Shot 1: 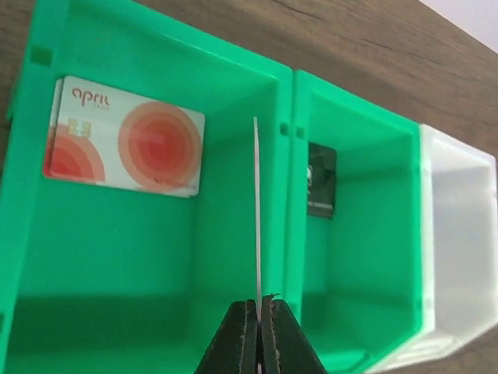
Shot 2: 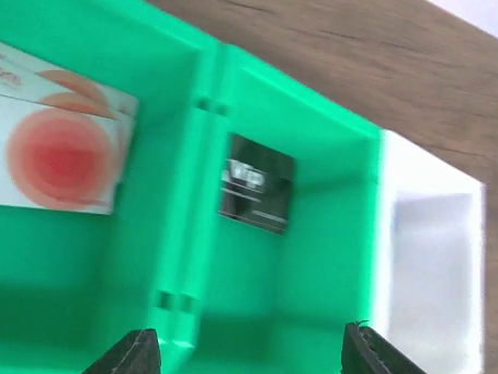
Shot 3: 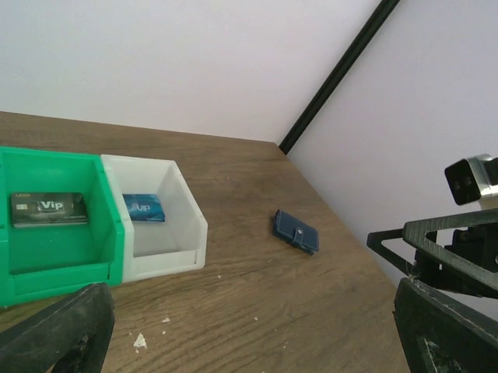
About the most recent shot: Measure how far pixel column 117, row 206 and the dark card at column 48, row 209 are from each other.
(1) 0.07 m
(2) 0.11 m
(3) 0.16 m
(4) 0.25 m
2
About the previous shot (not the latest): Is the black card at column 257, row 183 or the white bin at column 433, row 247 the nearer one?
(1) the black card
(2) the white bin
1
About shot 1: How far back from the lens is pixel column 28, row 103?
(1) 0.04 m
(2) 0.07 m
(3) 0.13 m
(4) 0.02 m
3
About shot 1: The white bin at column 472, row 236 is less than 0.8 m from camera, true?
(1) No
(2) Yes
2
